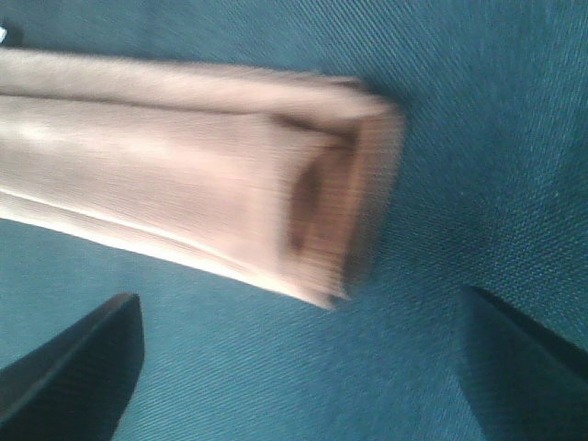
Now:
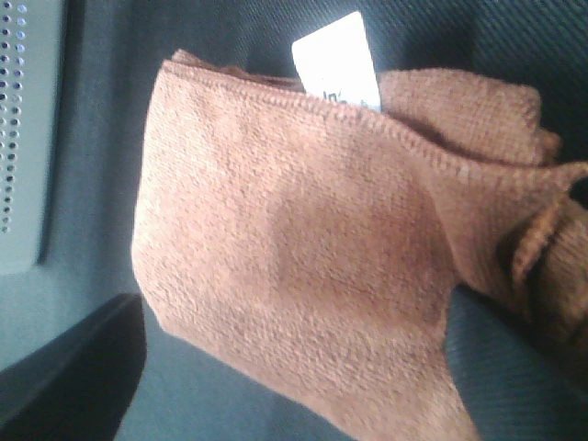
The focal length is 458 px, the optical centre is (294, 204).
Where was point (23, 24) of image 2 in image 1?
out of view
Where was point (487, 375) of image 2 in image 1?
on the gripper
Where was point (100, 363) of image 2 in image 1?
on the gripper
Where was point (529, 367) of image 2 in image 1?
on the gripper
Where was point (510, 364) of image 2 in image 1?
on the gripper
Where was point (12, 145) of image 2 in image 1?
out of view
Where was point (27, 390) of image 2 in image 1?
on the gripper
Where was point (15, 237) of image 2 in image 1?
out of view
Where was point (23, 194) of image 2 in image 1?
out of view
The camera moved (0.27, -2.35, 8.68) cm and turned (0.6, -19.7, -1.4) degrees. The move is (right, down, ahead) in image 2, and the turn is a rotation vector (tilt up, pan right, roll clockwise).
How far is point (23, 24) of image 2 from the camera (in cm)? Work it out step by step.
In image 1: out of view, so can't triangulate
Estimated depth ~ 39.1 cm
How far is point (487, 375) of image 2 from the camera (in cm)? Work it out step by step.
In image 1: it moves with the camera, so can't triangulate
Estimated depth ~ 10.0 cm
